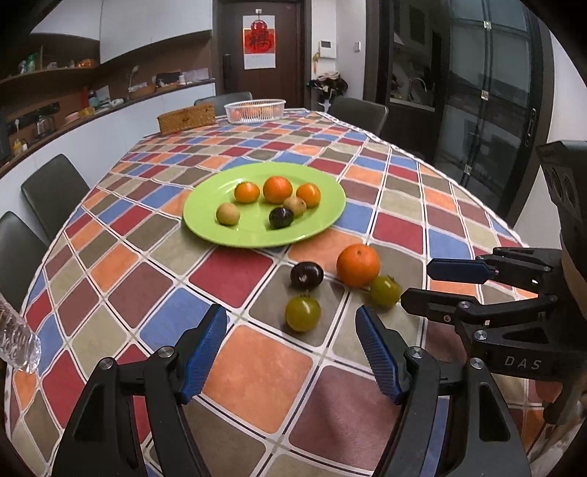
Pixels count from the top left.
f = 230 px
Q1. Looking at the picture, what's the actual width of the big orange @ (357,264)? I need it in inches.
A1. about 1.5 in

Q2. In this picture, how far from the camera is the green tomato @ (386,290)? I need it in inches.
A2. about 6.8 in

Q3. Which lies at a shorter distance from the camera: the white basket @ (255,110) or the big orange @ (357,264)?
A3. the big orange

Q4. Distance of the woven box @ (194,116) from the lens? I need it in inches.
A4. about 30.2 in

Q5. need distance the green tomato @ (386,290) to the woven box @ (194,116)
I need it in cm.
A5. about 96.8 cm

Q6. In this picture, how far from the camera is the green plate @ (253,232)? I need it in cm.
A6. about 24.5 cm

